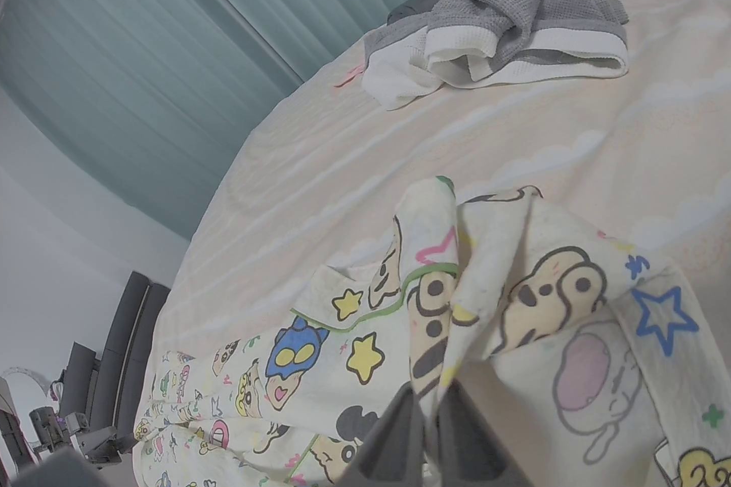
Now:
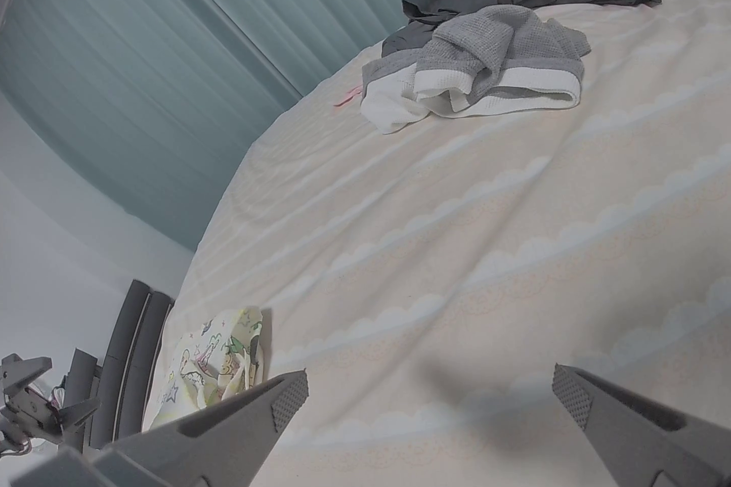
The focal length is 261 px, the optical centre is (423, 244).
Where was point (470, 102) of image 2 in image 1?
[493, 69]
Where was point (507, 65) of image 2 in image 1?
[539, 26]
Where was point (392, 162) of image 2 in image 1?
[398, 140]
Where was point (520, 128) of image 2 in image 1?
[559, 97]
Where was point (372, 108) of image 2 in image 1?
[374, 82]
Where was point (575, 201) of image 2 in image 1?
[646, 188]
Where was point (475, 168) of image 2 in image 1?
[505, 144]
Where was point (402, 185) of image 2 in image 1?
[410, 166]
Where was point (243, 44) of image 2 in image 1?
[243, 28]
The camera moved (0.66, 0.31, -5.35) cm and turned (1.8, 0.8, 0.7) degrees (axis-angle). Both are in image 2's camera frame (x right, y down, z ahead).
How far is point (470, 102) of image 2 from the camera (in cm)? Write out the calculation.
In image 1: (493, 69)
Lens distortion: too large to triangulate
Estimated depth ≈ 26.8 cm
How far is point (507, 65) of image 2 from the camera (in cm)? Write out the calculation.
In image 1: (539, 26)
Lens distortion: too large to triangulate
Estimated depth ≈ 23.6 cm
